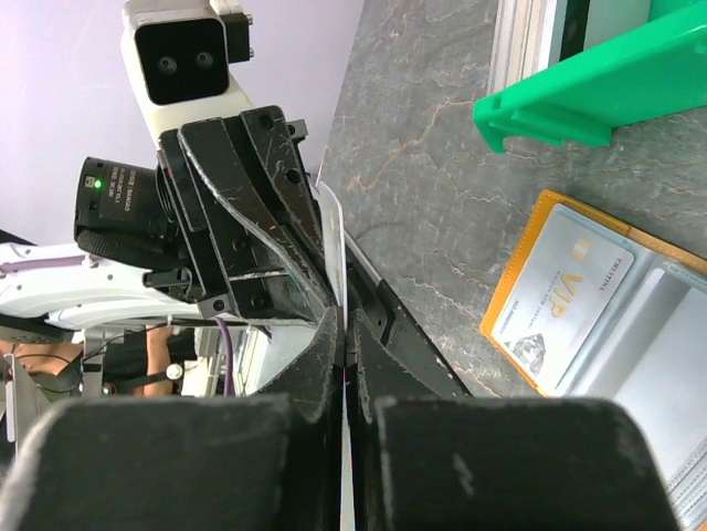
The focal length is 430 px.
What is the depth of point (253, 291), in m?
0.22
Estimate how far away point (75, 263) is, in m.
0.38
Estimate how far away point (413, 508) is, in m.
0.03
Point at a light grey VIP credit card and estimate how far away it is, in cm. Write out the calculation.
Position in the image: (576, 268)
Edges: (516, 359), (595, 231)
Apparent span = √((595 − 516)² + (359 − 231)²) = 150 px
Actual span ≈ 8.6 cm
Distance = focal length × actual span / apparent span = 430 × 8.6 / 150 = 24.7 cm
